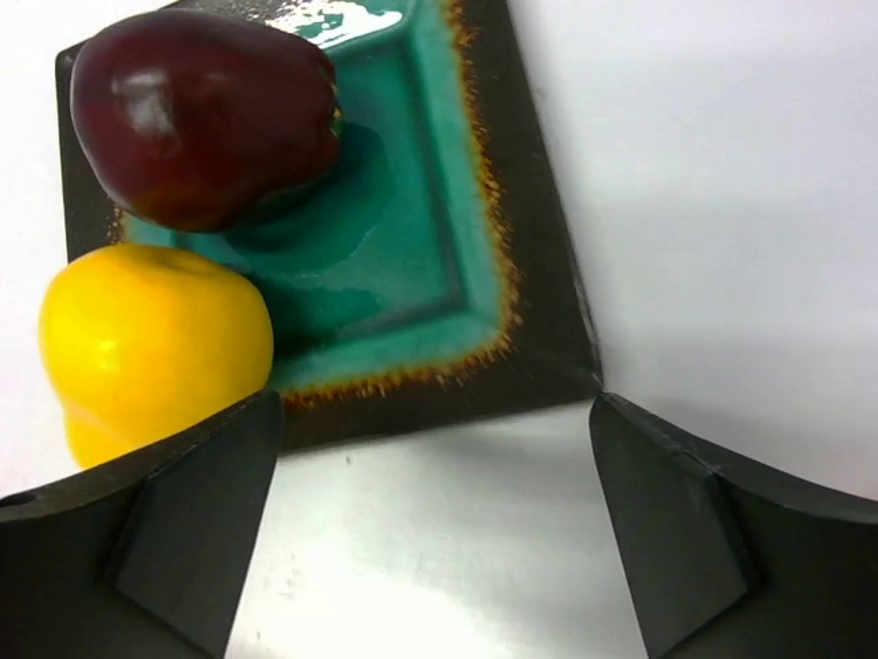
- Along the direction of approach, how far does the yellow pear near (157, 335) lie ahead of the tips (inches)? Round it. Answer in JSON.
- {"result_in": 1}
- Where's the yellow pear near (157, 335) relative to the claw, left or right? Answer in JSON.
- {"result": "left"}
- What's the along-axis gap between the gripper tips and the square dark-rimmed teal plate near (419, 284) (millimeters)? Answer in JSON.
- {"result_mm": 61}
